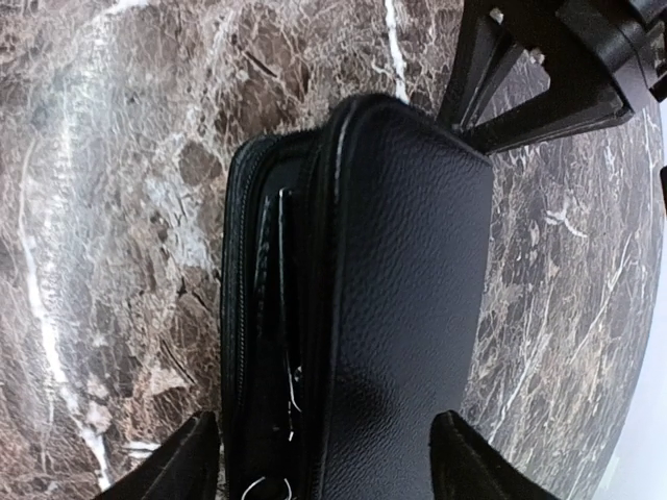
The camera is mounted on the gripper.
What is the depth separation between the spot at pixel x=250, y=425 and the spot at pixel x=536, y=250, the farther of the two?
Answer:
roughly 8.3 cm
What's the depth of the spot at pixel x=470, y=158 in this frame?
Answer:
roughly 11.9 cm
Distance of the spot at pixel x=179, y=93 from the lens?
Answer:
roughly 12.0 cm
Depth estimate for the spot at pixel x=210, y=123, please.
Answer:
roughly 12.6 cm
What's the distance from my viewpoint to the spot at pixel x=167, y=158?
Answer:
roughly 12.1 cm
